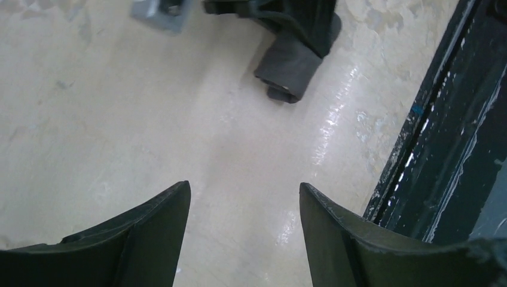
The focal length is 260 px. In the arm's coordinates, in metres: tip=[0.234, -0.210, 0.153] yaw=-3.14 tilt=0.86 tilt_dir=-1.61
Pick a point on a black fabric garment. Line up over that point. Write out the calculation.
Black fabric garment: pixel (286, 70)
Spot straight below the gripper: (243, 169)
Gap right in the picture: about 0.041 m
Gap up in the picture: about 0.100 m
Picture right, in the arm's axes = (cos(yaw), sin(yaw)) = (cos(-3.14), sin(-3.14)) = (-1.000, -0.002)
Picture up, in the arm's axes = (-sin(yaw), cos(yaw)) = (0.002, -1.000)
Move = gap right * picture right + gap up * picture up = 0.041 * (-1.000, -0.002) + 0.100 * (0.002, -1.000) = (-0.041, -0.100) m
Goal = tip + move = (0.234, -0.210) + (-0.041, -0.100) = (0.193, -0.310) m
Distance to move = sqrt((-0.041)^2 + (-0.100)^2) = 0.108 m
Lined up already (within 0.02 m)? 0.108 >= 0.02, so no
